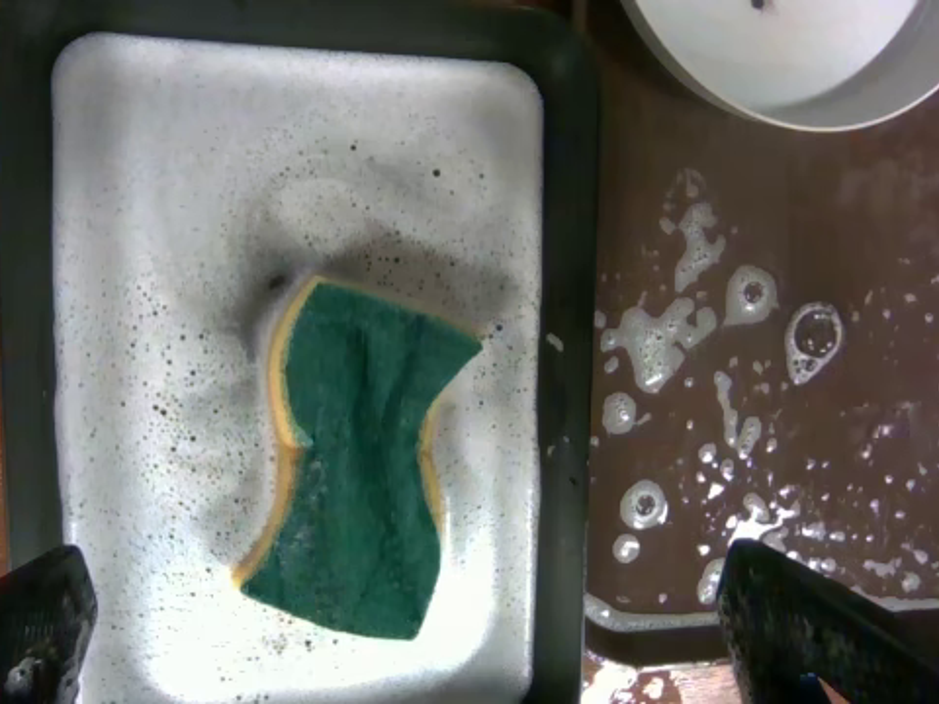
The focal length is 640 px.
To reach the sponge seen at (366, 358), the hand has to go left.
To be level with the sponge, the gripper must still advance 12.5 cm.
